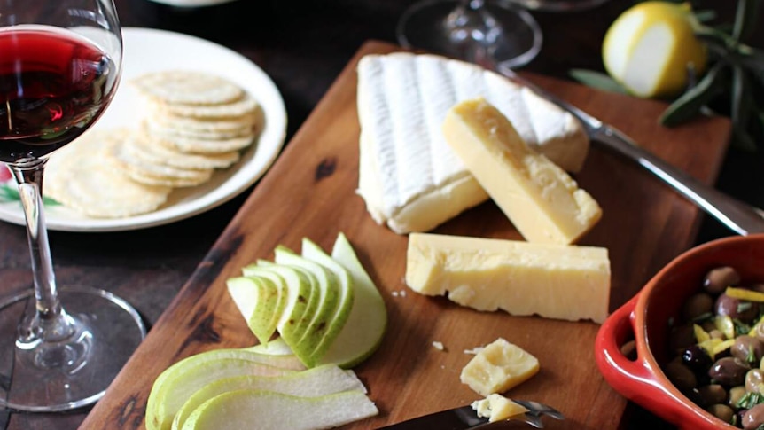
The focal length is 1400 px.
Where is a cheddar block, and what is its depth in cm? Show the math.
Position in the image: (512, 276)
Edge pixels: (408, 261), (608, 288)
Span in the image = √((608 − 408)² + (288 − 261)²) = 202 px
Physical span ≈ 9.2 cm
Distance from the camera = focal length × physical span ÷ span in the image = 1400 × 9.2 ÷ 202 = 63.8 cm
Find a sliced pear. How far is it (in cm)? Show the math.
Position in the image: (360, 315)
Edge pixels: (342, 233), (358, 363)
Span in the image = √((358 − 342)² + (363 − 233)²) = 131 px
Physical span ≈ 5.8 cm
Distance from the camera = focal length × physical span ÷ span in the image = 1400 × 5.8 ÷ 131 = 62.0 cm
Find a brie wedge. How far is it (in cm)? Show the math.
Position in the image: (421, 144)
Edge pixels: (361, 148), (570, 114)
Span in the image = √((570 − 361)² + (148 − 114)²) = 212 px
Physical span ≈ 10.7 cm
Distance from the camera = focal length × physical span ÷ span in the image = 1400 × 10.7 ÷ 212 = 70.7 cm
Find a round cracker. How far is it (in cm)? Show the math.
Position in the image: (97, 182)
Edge pixels: (49, 160), (157, 207)
Span in the image = √((157 − 49)² + (207 − 160)²) = 118 px
Physical span ≈ 6.0 cm
Distance from the camera = focal length × physical span ÷ span in the image = 1400 × 6.0 ÷ 118 = 71.2 cm
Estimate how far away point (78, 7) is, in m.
0.560
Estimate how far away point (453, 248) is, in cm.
64.4
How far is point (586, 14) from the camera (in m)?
0.914
